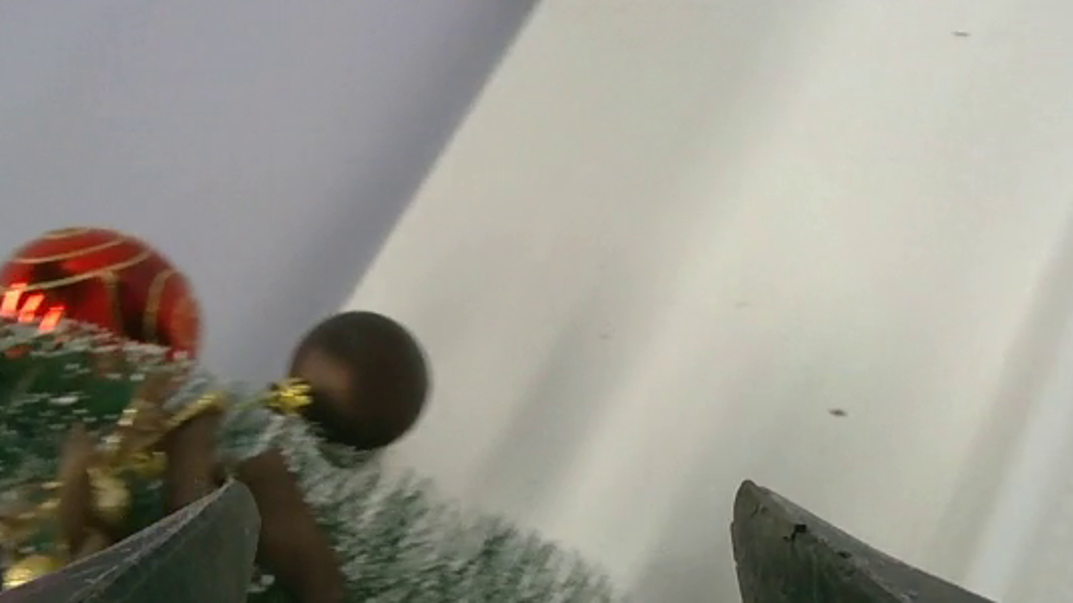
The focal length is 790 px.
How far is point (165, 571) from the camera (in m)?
0.107
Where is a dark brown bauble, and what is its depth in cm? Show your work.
Pixel: (362, 364)
Opposite edges: (312, 330), (409, 426)
Size in the image = sqrt((409 - 312)^2 + (426 - 330)^2) = 136 px
Real size ≈ 4.6 cm
Depth = focal length * real size / size in the image = 790 * 4.6 / 136 = 26.7 cm
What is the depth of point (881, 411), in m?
0.419
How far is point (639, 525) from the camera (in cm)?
47.1
